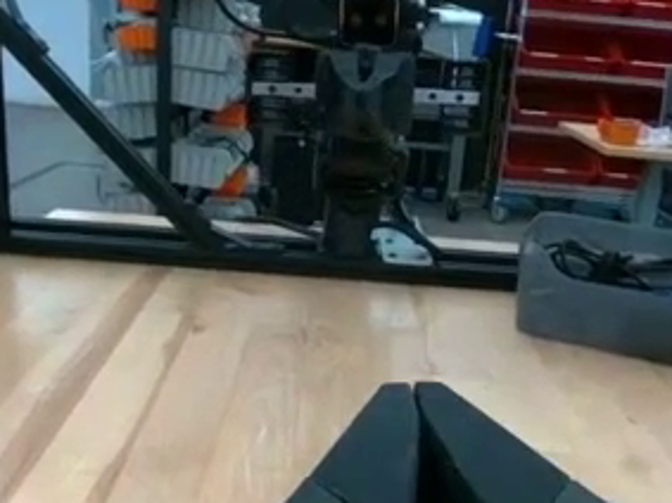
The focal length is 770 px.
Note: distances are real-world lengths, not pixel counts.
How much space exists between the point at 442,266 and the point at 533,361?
0.599 ft

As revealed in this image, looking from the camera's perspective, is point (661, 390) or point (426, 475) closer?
point (426, 475)

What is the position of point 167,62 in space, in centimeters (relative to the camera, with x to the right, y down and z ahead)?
(-56.1, -62.3, 256.4)

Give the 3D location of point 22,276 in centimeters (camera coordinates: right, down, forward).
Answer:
(-28.0, 2.3, 68.2)

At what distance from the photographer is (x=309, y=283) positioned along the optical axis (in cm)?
72.6

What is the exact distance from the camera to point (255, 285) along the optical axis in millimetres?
707

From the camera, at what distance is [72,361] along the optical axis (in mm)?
526

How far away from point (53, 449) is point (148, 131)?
2.426 m

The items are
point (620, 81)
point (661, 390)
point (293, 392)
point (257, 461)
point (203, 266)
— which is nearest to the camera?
point (257, 461)

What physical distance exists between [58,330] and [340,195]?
29.7cm

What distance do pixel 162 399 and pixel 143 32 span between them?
2.300m

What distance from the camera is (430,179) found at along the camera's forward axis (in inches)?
173.07

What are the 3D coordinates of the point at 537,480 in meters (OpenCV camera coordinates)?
(0.019, 0.022, 0.073)

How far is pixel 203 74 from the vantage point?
2.626m

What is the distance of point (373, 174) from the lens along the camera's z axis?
0.739 meters

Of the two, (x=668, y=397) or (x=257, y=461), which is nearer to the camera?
(x=257, y=461)

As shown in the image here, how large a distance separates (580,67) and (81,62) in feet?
9.493

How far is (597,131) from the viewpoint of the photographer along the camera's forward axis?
2601 millimetres

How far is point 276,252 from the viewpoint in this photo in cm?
73.7

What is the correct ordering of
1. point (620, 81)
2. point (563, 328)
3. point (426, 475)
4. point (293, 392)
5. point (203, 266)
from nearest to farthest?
point (426, 475)
point (293, 392)
point (563, 328)
point (203, 266)
point (620, 81)

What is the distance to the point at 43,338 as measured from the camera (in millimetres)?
557

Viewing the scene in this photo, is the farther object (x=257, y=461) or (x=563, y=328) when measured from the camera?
(x=563, y=328)

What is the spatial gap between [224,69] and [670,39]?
248.7cm
